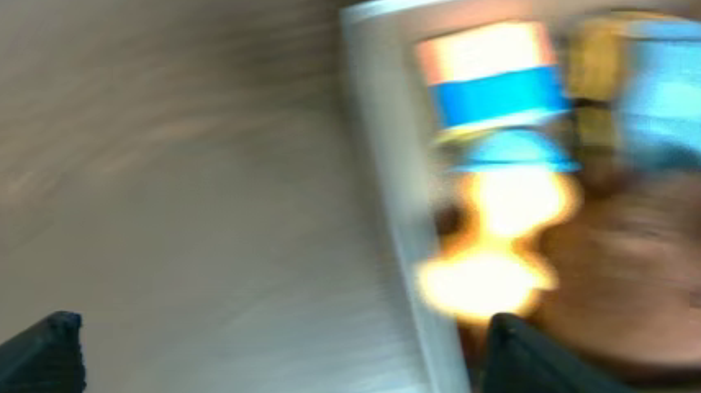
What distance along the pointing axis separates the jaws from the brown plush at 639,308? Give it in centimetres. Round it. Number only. 9
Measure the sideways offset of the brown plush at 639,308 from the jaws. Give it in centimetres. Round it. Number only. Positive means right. +15
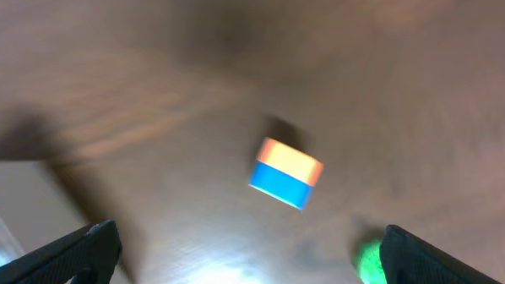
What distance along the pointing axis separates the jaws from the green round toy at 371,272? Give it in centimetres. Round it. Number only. 13
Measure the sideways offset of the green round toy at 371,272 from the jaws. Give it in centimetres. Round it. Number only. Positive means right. +13
